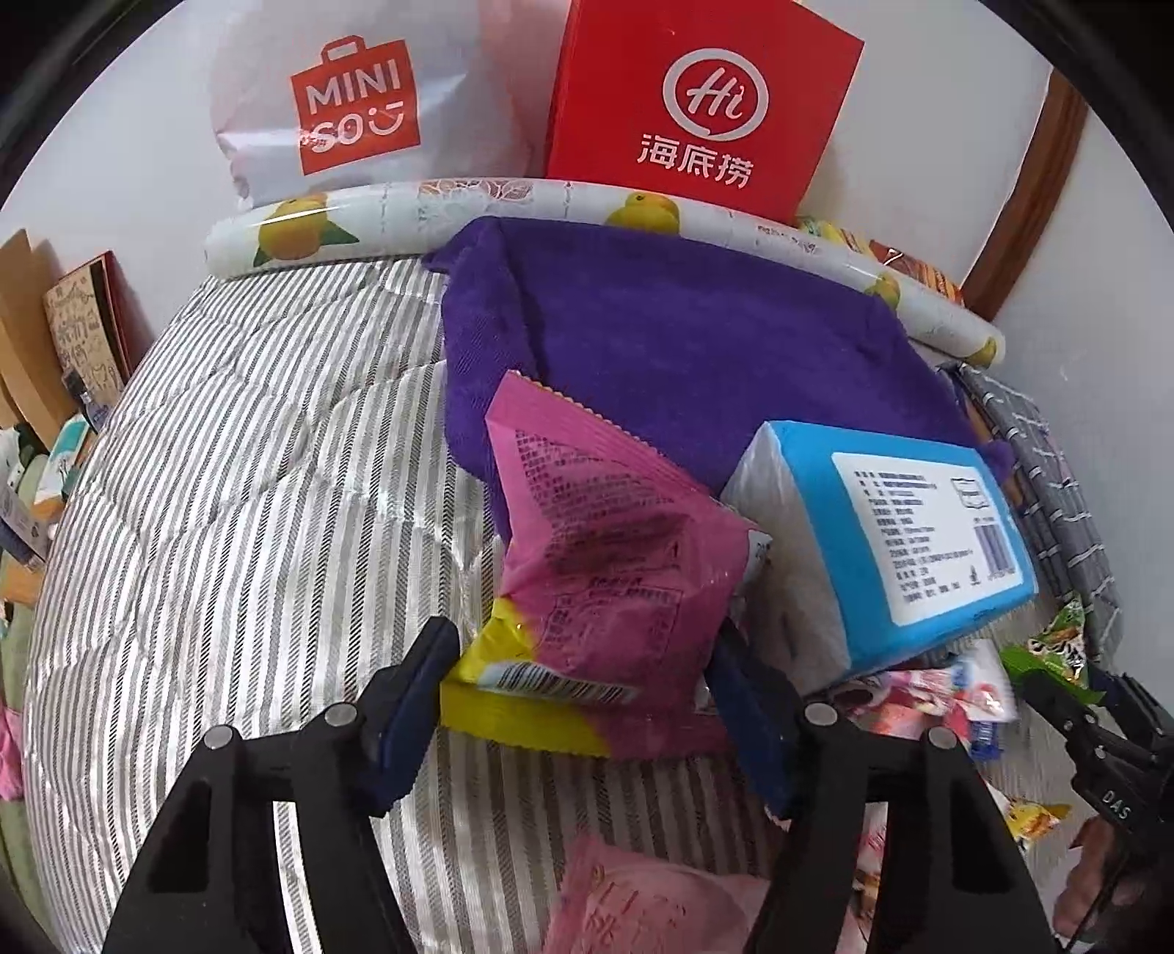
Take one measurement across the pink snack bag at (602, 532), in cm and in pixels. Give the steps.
Physical span ~ 5.7 cm
Edge pixels: (534, 657), (650, 448)
Span in pixels = sqrt((650 - 534)**2 + (657 - 448)**2) = 239 px
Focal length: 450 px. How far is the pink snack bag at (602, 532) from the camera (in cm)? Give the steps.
Distance = focal length * physical span / span in pixels = 450 * 5.7 / 239 = 10.7 cm
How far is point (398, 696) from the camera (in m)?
0.08
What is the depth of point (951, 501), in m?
0.14
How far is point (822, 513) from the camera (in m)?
0.12
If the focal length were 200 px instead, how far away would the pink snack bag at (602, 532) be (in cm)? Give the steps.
Distance = focal length * physical span / span in pixels = 200 * 5.7 / 239 = 4.8 cm
